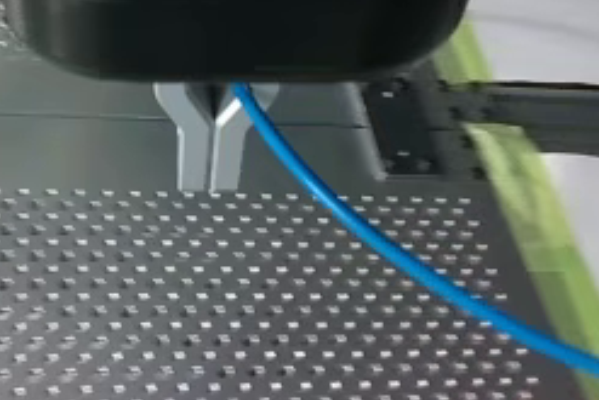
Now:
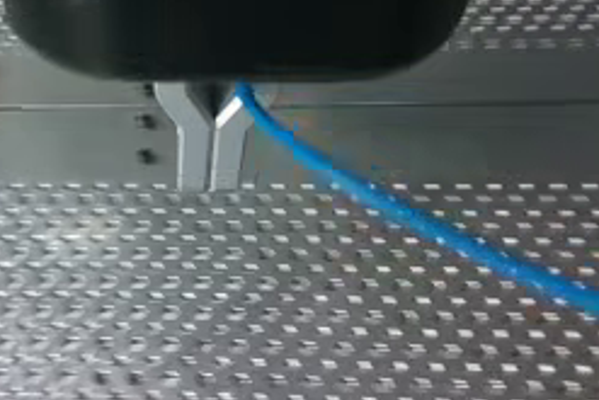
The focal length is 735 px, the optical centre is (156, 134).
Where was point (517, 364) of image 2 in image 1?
[93, 354]
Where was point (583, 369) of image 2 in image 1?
[148, 357]
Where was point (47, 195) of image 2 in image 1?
out of view
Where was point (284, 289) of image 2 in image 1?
out of view
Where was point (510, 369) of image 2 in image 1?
[85, 359]
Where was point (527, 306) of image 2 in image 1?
[112, 302]
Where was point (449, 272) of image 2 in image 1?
[51, 272]
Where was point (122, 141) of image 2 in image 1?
out of view
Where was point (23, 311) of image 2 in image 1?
out of view
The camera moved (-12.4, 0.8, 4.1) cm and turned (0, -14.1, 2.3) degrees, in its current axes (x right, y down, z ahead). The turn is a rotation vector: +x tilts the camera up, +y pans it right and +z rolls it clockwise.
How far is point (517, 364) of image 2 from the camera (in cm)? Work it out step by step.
Same point in image 1: (93, 354)
Lens distortion: small
With the camera's turn undone = (93, 354) rotated by (0, 14.1, -2.3) degrees = (284, 355)
Disparity in x = 284 - 517 = -233 px
Pixels from centre = 284 - 156 = 128 px
Depth = (focal length * move right - pixels from centre * move ahead) / disparity = (735 * (-12.4) - 128 * 4.1) / (-233) = (-9114 - 524.8) / (-233) = -9638.8 / (-233) = 41.4 cm
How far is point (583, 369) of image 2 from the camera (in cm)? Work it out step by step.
Same point in image 1: (148, 357)
Lens distortion: small
With the camera's turn undone = (148, 357) rotated by (0, 14.1, -2.3) degrees = (341, 360)
Disparity in x = 341 - 583 = -242 px
Pixels from centre = 341 - 156 = 185 px
Depth = (focal length * move right - pixels from centre * move ahead) / disparity = (735 * (-12.4) - 185 * 4.1) / (-242) = (-9114 - 758.5) / (-242) = -9872.5 / (-242) = 40.8 cm
